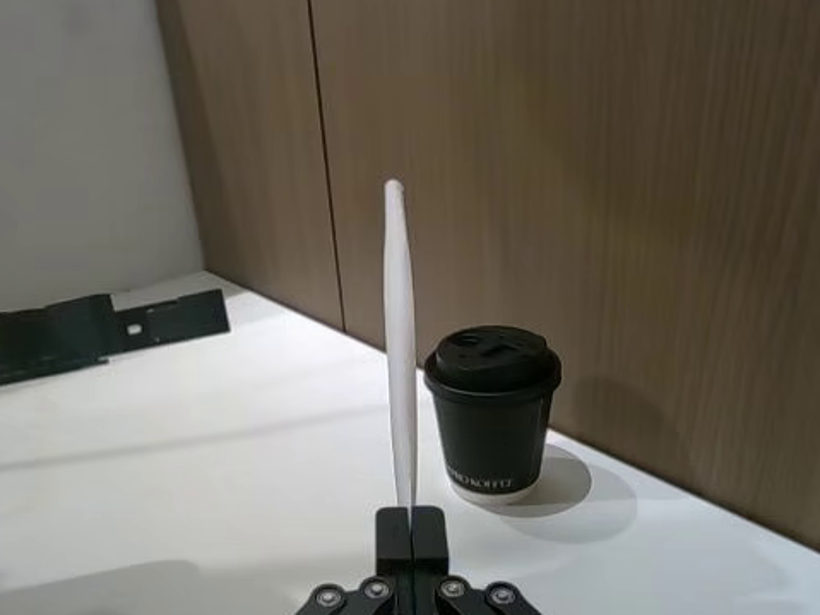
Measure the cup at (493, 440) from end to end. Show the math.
Actual size ≈ 12.0 cm
Endpoints: (493, 326), (493, 502)
Apparent size = 502 − 326 = 176 px
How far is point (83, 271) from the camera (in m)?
0.929
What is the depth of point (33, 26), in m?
0.781
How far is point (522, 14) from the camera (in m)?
0.433
